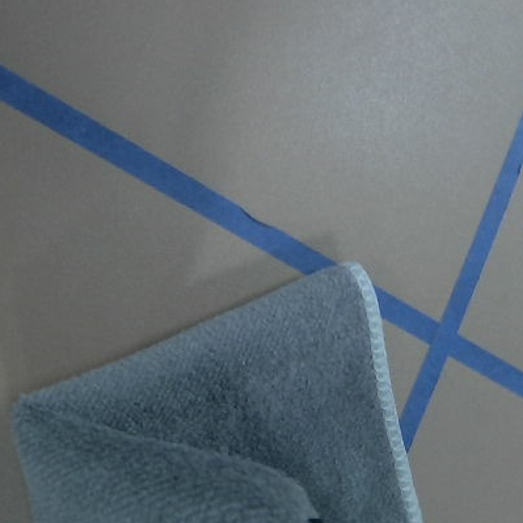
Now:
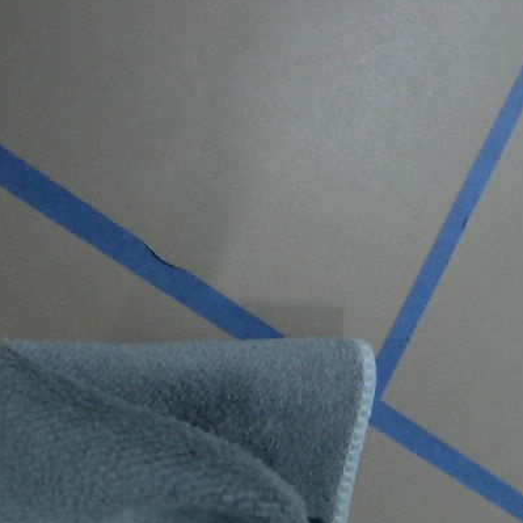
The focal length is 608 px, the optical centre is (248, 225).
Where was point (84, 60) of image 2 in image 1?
[176, 55]
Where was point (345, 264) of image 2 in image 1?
[414, 214]
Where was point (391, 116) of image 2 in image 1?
[443, 78]
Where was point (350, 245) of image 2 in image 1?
[418, 197]
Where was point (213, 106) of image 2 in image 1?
[286, 84]
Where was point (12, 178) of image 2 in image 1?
[128, 160]
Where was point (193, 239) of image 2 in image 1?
[281, 201]
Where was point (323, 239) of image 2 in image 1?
[393, 193]
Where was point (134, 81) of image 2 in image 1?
[219, 69]
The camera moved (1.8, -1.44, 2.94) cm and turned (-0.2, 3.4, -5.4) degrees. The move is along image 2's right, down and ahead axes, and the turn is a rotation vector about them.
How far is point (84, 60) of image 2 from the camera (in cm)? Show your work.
In image 1: (176, 55)
Lens distortion: small
Without the rotation = (176, 55) rotated by (0.2, -3.4, 5.4) degrees = (156, 44)
Shift in x = 156 - 84 = 72 px
Pixels from centre = 156 - 248 = -92 px
Depth = (focal length · move right - pixels from centre · move ahead) / shift = (608 · 1.8 - (-92) · 2.94) / 72 = (1094.4 - (-270.48)) / 72 = 1364.88 / 72 = 19.0 cm
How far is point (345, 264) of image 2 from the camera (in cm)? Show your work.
In image 1: (414, 214)
Lens distortion: small
Without the rotation = (414, 214) rotated by (0.2, -3.4, 5.4) degrees = (376, 226)
Shift in y = 226 - 264 = -38 px
Pixels from centre = 226 - 225 = 1 px
Depth = (focal length · move down - pixels from centre · move ahead) / shift = (608 · (-1.44) - 1 · 2.94) / (-38) = (-875.52 - 2.94) / (-38) = -878.46 / (-38) = 23.1 cm
